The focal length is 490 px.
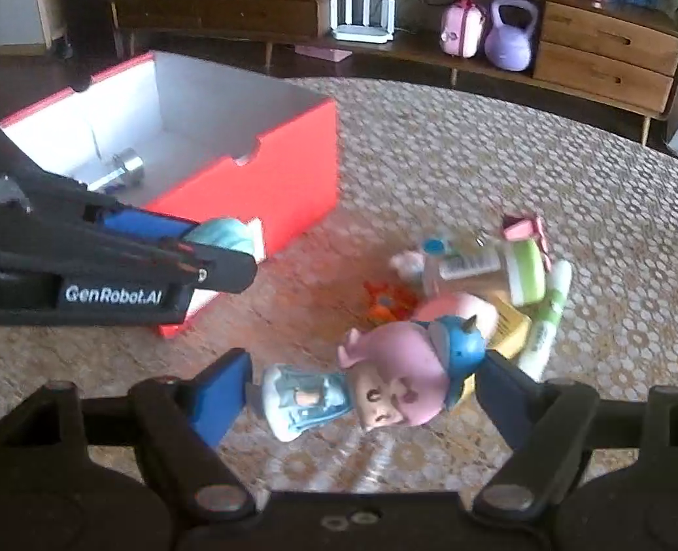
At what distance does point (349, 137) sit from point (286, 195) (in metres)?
0.202

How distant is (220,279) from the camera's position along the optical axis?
190 millimetres

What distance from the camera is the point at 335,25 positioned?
1.821 metres

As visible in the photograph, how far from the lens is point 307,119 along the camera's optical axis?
36.8 cm

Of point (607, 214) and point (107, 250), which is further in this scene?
point (607, 214)

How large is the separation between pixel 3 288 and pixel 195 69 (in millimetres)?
445

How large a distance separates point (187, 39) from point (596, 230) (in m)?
2.475

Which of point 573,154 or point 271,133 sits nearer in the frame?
point 271,133

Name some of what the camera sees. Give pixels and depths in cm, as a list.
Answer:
- figurine (376,387): 12.8 cm

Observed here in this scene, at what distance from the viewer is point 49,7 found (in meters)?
2.283

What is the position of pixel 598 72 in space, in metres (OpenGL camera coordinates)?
(0.895, 0.695, -1.407)

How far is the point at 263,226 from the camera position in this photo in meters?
0.383

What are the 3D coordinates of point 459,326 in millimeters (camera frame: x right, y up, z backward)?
(33, -14, -129)

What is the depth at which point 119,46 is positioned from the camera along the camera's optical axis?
2211 mm

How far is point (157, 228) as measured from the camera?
0.214 metres

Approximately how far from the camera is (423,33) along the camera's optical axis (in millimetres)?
1840

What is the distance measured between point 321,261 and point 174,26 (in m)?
2.115

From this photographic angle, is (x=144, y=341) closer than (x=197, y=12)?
Yes
